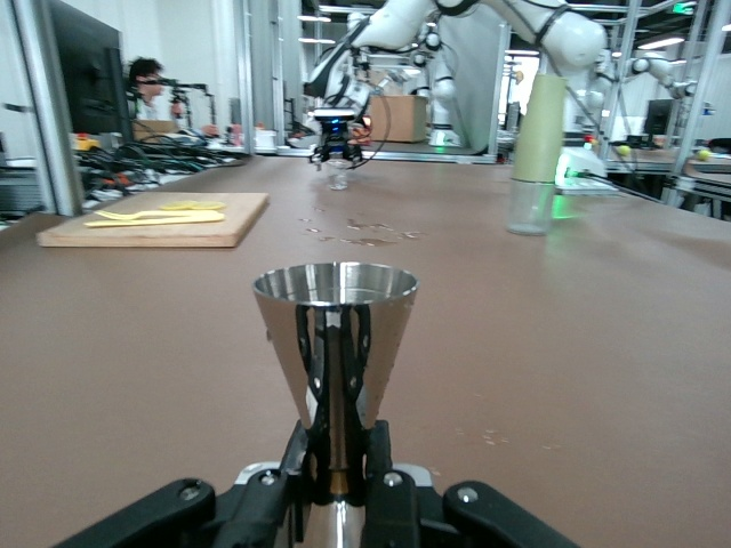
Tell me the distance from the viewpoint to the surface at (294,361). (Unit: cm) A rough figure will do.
11

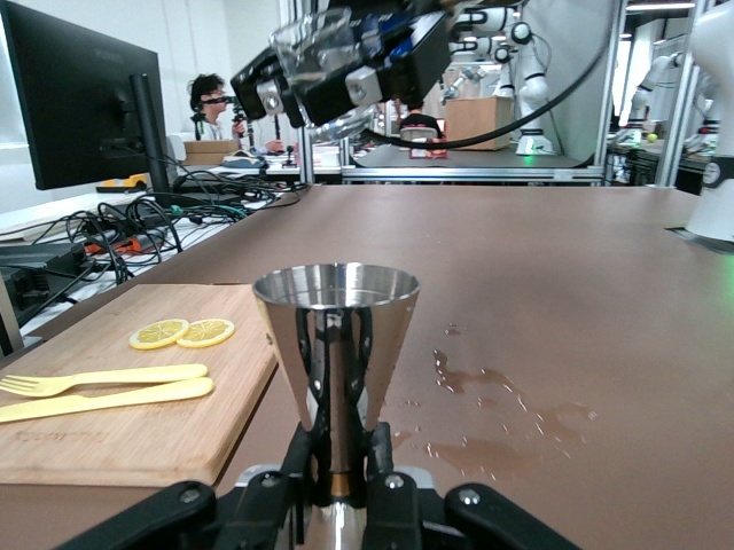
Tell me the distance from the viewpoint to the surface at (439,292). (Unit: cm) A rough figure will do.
60

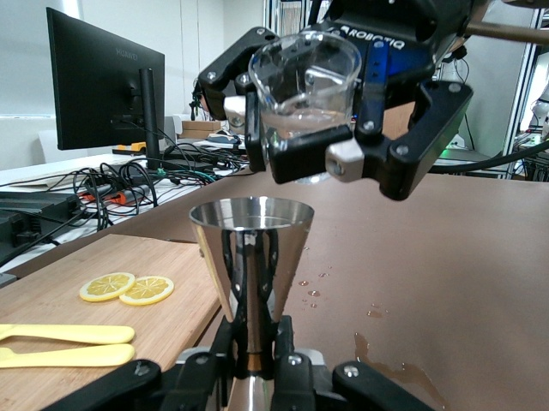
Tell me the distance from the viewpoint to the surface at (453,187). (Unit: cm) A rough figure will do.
111

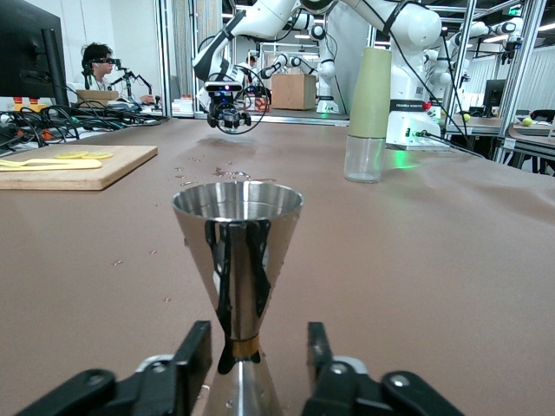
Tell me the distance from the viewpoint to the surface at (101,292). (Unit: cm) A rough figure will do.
26

